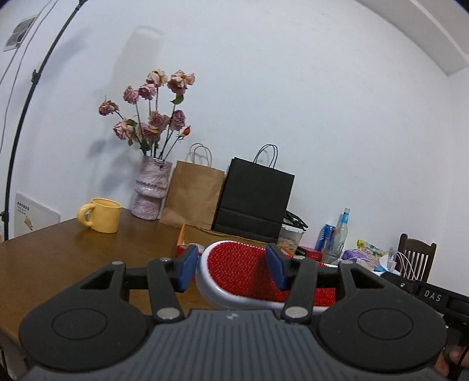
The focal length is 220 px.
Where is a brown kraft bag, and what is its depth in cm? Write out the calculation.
Position in the image: (192, 196)
Edge pixels: (170, 181), (219, 194)
Size in pixels = sqrt((219 - 170)^2 + (194 - 181)^2) = 51 px
True size ≈ 20.9 cm
Depth = focal length * true size / size in pixels = 220 * 20.9 / 51 = 90.2 cm
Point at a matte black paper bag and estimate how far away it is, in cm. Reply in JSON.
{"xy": [255, 199], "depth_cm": 83.2}
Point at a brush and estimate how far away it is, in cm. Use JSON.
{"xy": [243, 273], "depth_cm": 14.0}
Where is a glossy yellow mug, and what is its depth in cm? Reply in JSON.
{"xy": [103, 215], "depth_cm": 50.9}
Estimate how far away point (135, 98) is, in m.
0.704
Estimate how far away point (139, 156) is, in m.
0.891
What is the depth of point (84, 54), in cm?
81.5
